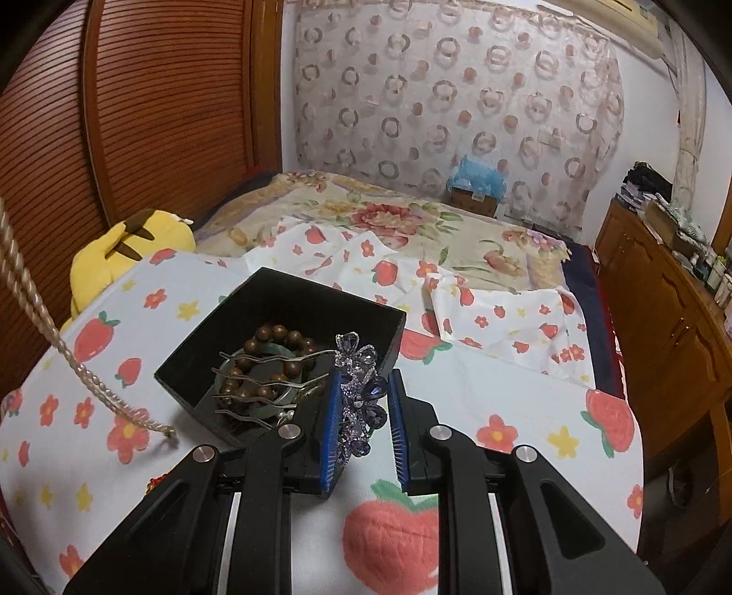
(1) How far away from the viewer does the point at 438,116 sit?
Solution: 148.0 cm
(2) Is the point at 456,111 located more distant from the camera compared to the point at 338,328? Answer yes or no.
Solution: Yes
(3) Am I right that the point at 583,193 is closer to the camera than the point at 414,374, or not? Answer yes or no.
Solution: No
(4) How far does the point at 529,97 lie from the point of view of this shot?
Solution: 114.9 cm
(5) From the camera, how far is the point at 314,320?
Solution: 22.6 cm
